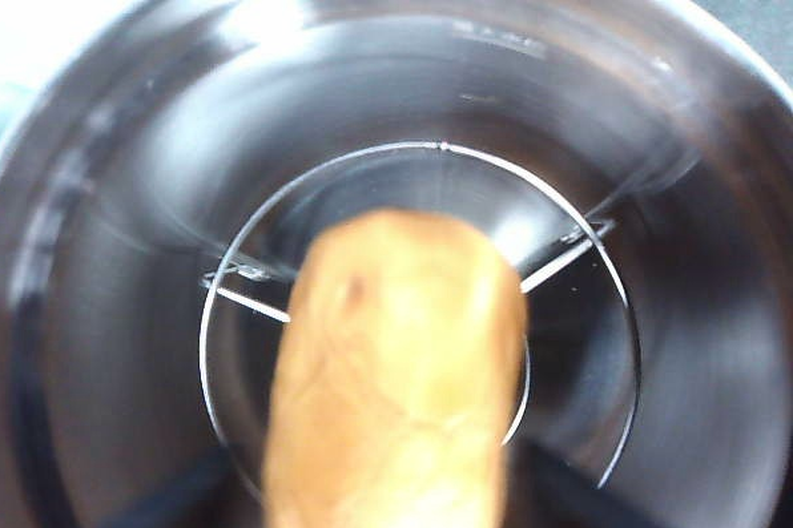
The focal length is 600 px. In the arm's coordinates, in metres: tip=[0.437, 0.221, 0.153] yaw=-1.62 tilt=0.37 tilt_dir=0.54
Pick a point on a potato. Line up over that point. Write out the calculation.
Potato: at (391, 440)
Spot straight below the gripper: (382, 461)
Error right in the image ≈ 0.006 m
Error up in the image ≈ 0.011 m
Image right, in the arm's axes = (cos(yaw), sin(yaw)) = (cos(-1.62), sin(-1.62)) = (-0.049, -0.999)
Image up, in the arm's axes = (-sin(yaw), cos(yaw)) = (0.999, -0.049)
Move = error right × image right + error up × image up = 0.006 × (-0.049, -0.999) + 0.011 × (0.999, -0.049) = (0.011, -0.007) m
New position = tip + move = (0.437, 0.221) + (0.011, -0.007) = (0.448, 0.214) m
Length of the move = √(0.011² + (-0.007)²) = 0.013 m
Already lined up (within 0.02 m)? 0.013 < 0.02, so yes
